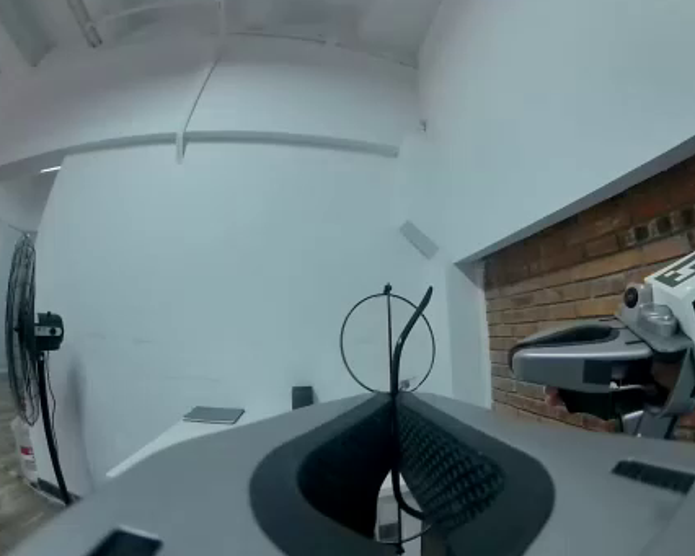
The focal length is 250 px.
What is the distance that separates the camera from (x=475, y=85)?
0.961m

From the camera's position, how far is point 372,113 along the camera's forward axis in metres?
1.485

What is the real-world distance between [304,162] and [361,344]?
3.591ft

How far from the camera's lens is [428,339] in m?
1.264

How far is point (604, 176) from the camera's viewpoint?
42.3 cm

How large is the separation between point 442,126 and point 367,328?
1.285 m

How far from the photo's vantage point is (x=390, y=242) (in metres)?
1.359

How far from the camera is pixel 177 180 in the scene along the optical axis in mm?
1295

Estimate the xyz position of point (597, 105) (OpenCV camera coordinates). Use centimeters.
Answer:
(69.7, -51.5, 39.5)

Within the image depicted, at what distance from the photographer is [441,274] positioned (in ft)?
3.939

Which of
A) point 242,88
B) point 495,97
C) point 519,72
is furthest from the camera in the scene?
point 242,88

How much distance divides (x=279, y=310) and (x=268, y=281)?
0.516 feet

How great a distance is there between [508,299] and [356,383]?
0.840m

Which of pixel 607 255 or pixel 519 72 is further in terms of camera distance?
pixel 519 72

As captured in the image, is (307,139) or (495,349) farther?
(307,139)

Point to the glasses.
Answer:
(390, 336)

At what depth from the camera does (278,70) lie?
58.52 inches

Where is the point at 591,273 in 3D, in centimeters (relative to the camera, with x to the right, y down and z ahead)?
(79.2, -1.4, 57.2)
